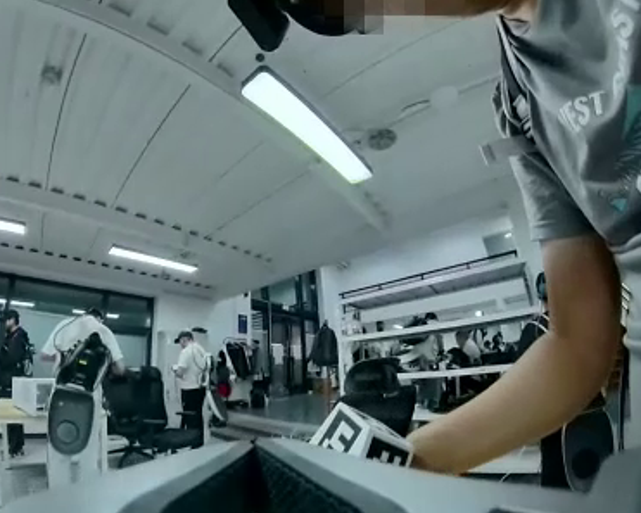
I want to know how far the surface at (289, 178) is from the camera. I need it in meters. 2.52
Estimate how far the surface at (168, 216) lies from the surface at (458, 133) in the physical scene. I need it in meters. 3.00
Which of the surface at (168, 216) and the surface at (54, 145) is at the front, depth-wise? surface at (54, 145)
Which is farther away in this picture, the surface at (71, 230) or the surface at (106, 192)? surface at (71, 230)
